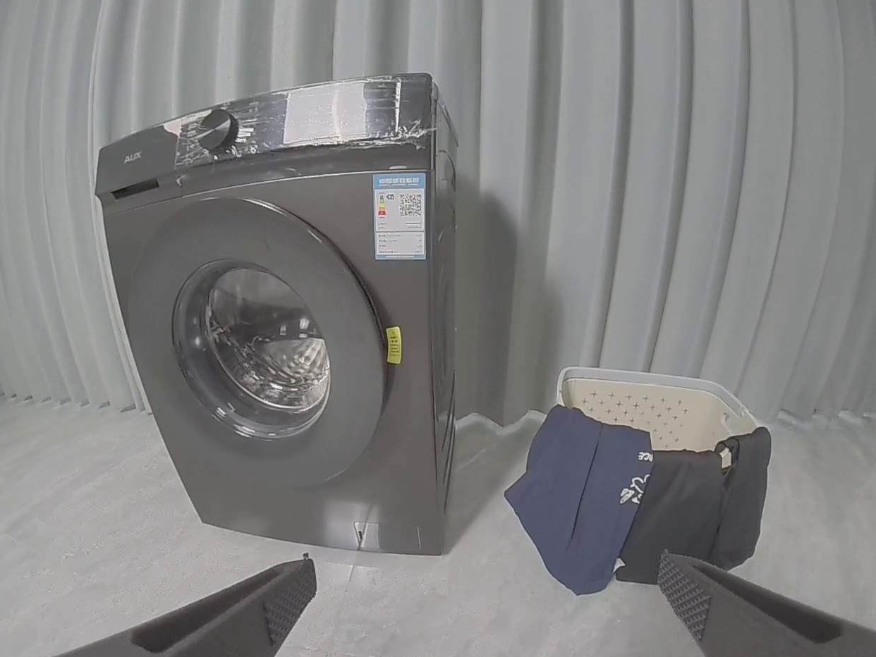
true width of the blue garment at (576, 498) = 20.7 centimetres
